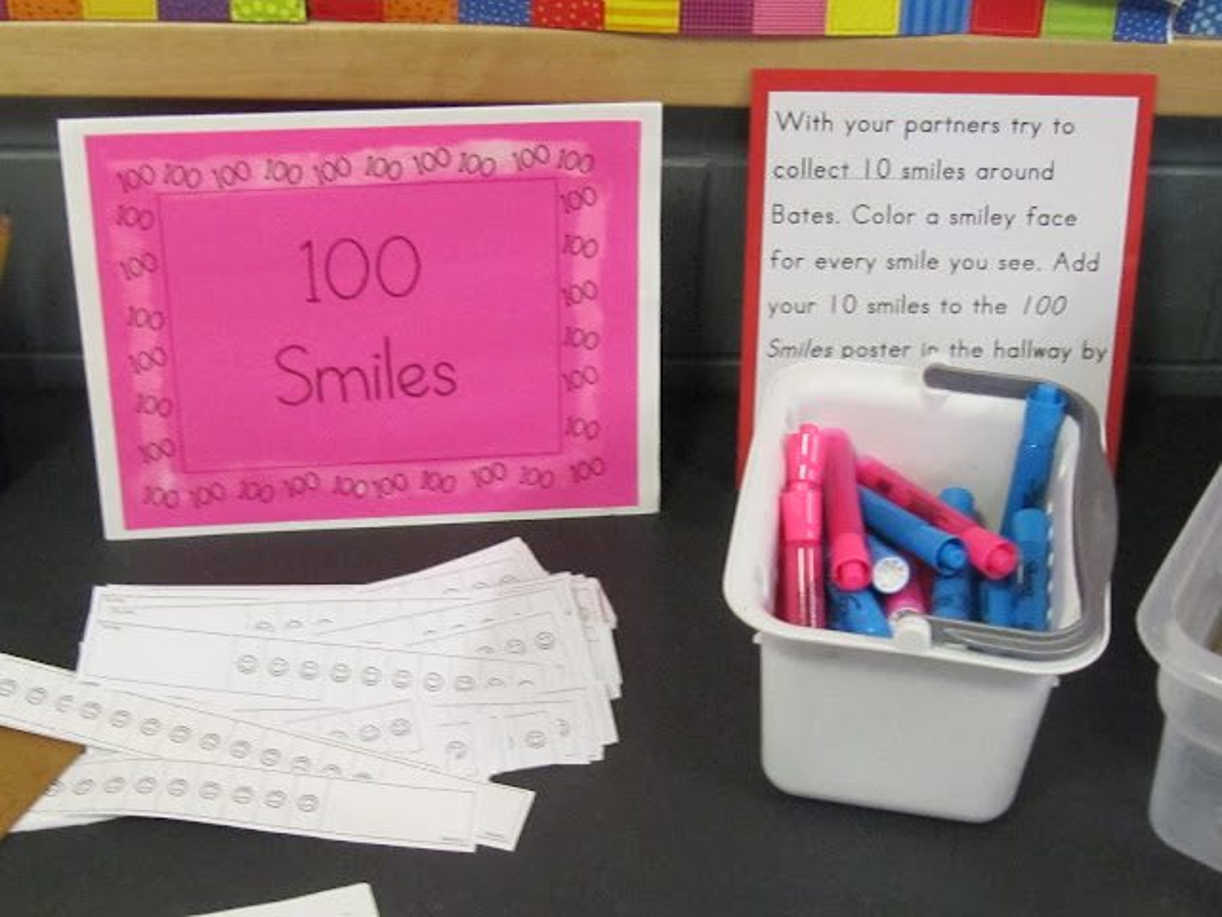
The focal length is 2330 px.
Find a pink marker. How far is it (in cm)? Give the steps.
Pixel: (942, 518)
Opposite edges: (858, 461), (1016, 566)
Apparent size = √((1016 − 858)² + (566 − 461)²) = 190 px
Physical size ≈ 8.3 cm
Distance from the camera = focal length × physical size ÷ apparent size = 2330 × 8.3 ÷ 190 = 101.8 cm
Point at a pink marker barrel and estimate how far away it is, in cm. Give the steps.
Pixel: (844, 514)
Opposite edges: (835, 430), (852, 591)
Apparent size = √((852 − 835)² + (591 − 430)²) = 162 px
Physical size ≈ 6.9 cm
Distance from the camera = focal length × physical size ÷ apparent size = 2330 × 6.9 ÷ 162 = 99.2 cm
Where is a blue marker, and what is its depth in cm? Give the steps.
Pixel: (1033, 451)
Opposite edges: (1009, 537), (1053, 384)
Apparent size = √((1053 − 1009)² + (537 − 384)²) = 159 px
Physical size ≈ 7.0 cm
Distance from the camera = focal length × physical size ÷ apparent size = 2330 × 7.0 ÷ 159 = 102.6 cm
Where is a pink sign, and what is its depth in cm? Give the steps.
Pixel: (367, 318)
Opposite edges: (86, 323), (653, 312)
Apparent size = √((653 − 86)² + (323 − 312)²) = 567 px
Physical size ≈ 26.3 cm
Distance from the camera = focal length × physical size ÷ apparent size = 2330 × 26.3 ÷ 567 = 108.1 cm
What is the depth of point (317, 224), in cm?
106.5
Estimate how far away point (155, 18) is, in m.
1.070
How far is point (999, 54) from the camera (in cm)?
107.0
